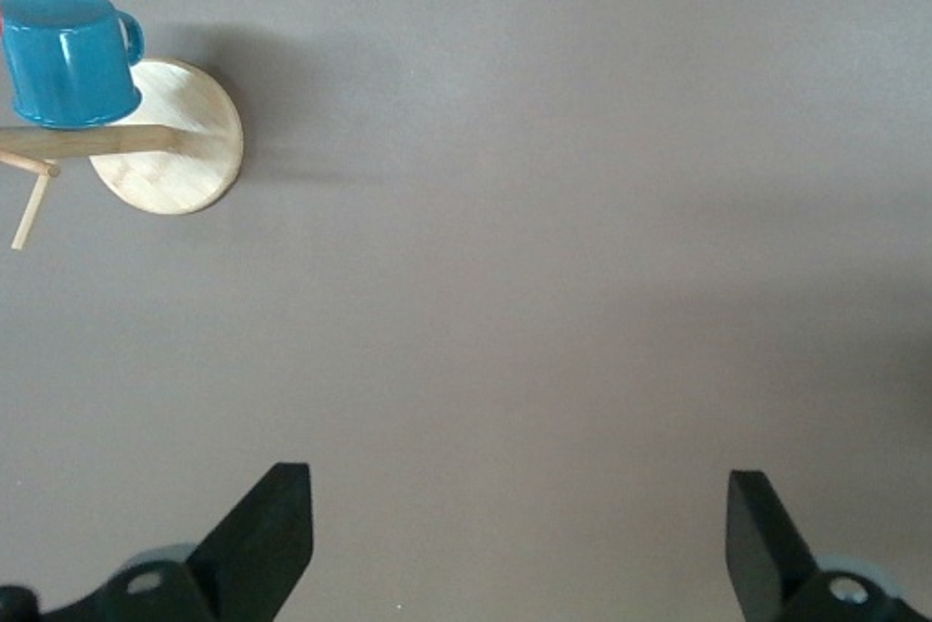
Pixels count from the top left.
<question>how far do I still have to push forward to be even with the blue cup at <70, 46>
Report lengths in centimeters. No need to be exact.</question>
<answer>29</answer>
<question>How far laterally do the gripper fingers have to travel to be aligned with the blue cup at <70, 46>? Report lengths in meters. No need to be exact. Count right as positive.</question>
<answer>-0.30</answer>
